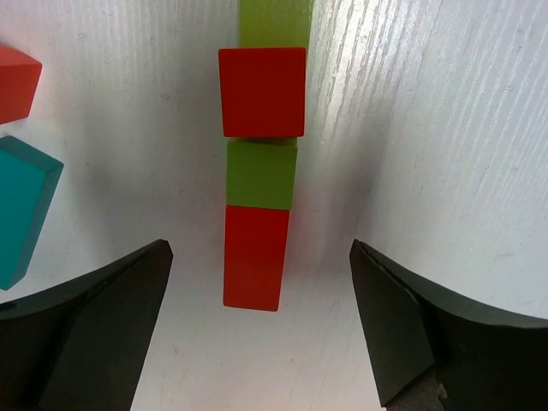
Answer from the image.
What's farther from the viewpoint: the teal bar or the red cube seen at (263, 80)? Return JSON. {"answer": "teal bar"}
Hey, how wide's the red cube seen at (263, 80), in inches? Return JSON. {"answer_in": 1.0}
